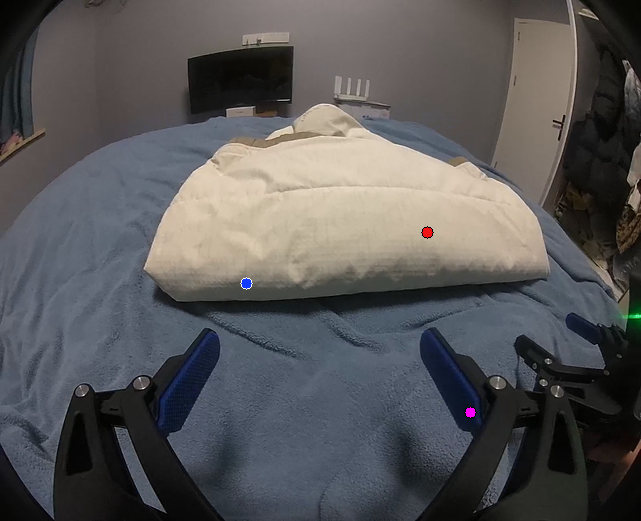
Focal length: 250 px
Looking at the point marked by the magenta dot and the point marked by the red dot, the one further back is the point marked by the red dot.
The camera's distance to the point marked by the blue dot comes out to 0.185 metres.
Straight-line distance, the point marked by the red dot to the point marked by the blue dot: 0.162 metres.
